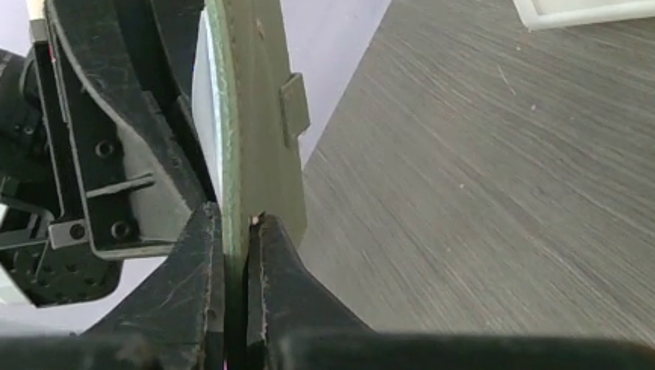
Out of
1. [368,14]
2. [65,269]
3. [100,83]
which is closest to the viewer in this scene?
[100,83]

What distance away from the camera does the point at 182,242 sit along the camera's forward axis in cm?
11.1

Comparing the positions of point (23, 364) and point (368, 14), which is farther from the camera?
point (368, 14)

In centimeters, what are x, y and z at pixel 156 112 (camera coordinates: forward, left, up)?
(20.2, 5.5, 2.3)

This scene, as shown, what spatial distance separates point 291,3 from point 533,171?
0.404 m

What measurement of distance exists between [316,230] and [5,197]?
358 millimetres

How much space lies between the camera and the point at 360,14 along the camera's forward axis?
2.444 ft

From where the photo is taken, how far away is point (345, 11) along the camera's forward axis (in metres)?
0.739

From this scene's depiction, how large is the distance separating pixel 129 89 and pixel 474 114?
31.8cm

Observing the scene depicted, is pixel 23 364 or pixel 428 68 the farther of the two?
pixel 428 68

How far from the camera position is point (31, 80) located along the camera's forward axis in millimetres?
294

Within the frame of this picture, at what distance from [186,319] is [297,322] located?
0.014 meters

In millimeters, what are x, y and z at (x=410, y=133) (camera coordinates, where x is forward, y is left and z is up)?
(549, -66, 43)

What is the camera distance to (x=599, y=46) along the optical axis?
1.286 feet

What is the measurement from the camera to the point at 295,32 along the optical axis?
2.410 feet

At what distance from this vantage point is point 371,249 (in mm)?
537

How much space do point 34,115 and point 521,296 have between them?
27.6 cm

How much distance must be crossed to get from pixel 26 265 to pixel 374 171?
0.316 meters

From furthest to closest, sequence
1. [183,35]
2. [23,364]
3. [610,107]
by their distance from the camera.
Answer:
[610,107] > [183,35] > [23,364]

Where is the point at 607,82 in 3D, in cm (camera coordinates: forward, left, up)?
(37.8, -15.4, 5.8)

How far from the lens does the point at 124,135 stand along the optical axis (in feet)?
0.686

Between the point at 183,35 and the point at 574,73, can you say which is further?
the point at 574,73

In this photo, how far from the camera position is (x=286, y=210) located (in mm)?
139
